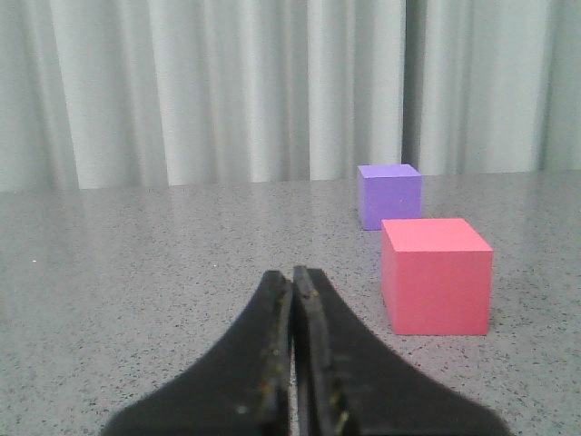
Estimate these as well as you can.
If the purple cube at (390,188) were perfectly sharp in this shot, would any blur on the red-pink cube at (437,261) come from it being behind the focus or in front of the focus?
in front of the focus

Hit the purple cube at (390,188) from its right side, as seen in the image: would it move toward the picture's middle?
yes

After a quarter turn to the left, which edge would the red-pink cube at (437,261) be closer to, the bottom or top?
top

